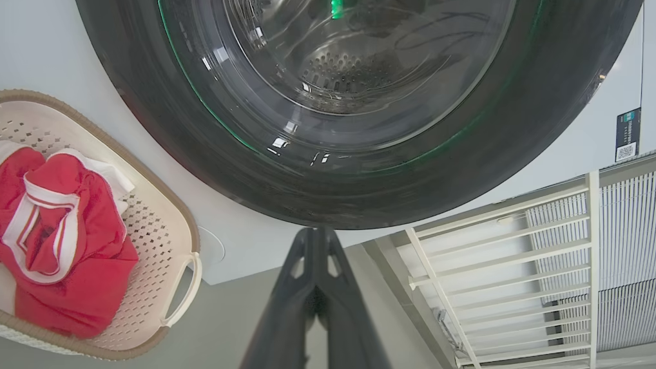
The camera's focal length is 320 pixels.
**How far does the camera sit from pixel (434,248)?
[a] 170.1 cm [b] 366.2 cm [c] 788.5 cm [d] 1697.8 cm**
[a] 170.1 cm

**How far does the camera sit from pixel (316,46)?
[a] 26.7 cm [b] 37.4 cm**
[b] 37.4 cm

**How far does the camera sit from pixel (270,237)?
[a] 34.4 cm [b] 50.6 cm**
[b] 50.6 cm

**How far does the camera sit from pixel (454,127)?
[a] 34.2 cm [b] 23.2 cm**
[a] 34.2 cm

